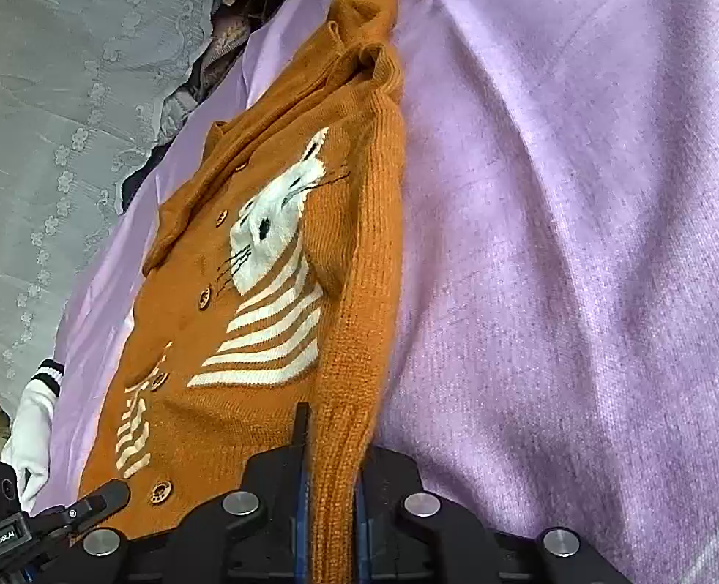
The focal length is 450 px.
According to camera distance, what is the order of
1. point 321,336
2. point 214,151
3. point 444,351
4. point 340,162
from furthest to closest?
1. point 214,151
2. point 340,162
3. point 321,336
4. point 444,351

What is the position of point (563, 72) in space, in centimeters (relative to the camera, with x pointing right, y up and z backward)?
(6.4, 6.8, -11.9)

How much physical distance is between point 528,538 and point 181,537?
6.4 cm

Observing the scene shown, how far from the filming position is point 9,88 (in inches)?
25.15

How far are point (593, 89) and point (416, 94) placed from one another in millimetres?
90

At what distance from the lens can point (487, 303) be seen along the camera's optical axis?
4.11 inches

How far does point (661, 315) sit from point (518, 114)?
3.26 inches

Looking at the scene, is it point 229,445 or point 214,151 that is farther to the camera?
point 214,151

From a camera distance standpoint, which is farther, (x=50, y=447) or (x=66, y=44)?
(x=66, y=44)

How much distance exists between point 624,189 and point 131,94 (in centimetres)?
85.8

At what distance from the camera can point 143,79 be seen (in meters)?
0.685

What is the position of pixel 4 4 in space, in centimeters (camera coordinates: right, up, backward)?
(-65.5, 55.7, -51.7)

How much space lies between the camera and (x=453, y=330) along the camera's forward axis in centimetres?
10.8

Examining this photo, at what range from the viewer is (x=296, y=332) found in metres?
0.152

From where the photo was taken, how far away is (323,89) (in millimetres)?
265

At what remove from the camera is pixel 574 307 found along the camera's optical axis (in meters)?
0.086

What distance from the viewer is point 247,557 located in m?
0.068
